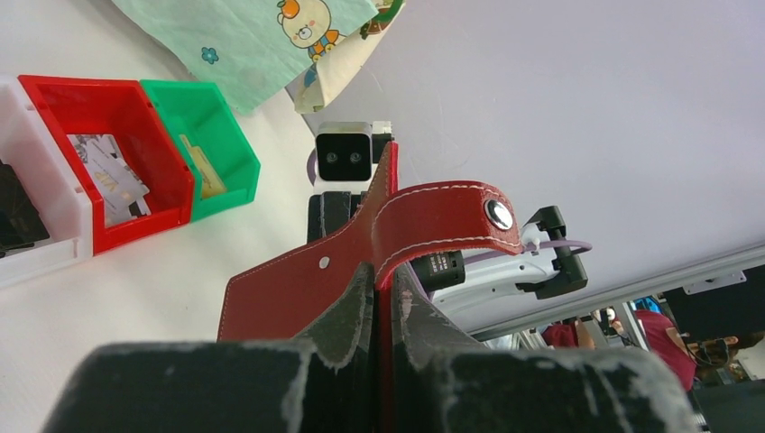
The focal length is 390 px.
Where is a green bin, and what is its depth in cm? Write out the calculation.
Pixel: (192, 108)
Opposite edges: (185, 82), (231, 207)
Size in the image = sqrt((231 - 185)**2 + (207 - 82)**2) = 133 px
Real size ~ 18.1 cm
Distance = focal length * real size / size in the image = 390 * 18.1 / 133 = 53.1 cm
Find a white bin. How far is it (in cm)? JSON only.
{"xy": [30, 152], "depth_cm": 37.2}
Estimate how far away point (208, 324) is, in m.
0.498
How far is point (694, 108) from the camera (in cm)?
68.5
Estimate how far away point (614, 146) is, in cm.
74.7
